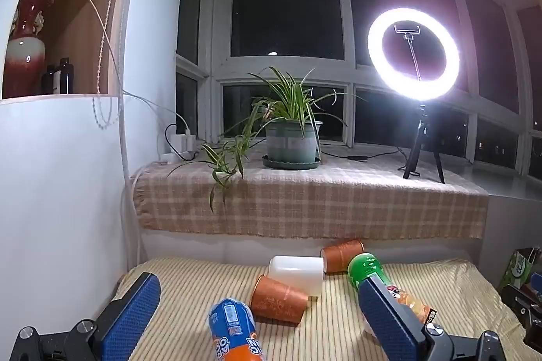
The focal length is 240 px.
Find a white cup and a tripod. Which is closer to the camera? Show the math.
White cup: pixel (300, 272), depth ~ 39.3 cm
Tripod: pixel (422, 137), depth ~ 48.0 cm
Comparison: 39.3 < 48.0
Closer to the camera: white cup
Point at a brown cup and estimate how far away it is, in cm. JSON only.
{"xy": [276, 300], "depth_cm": 34.2}
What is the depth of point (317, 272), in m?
0.388
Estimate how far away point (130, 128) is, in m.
0.493
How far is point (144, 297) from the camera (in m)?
0.089
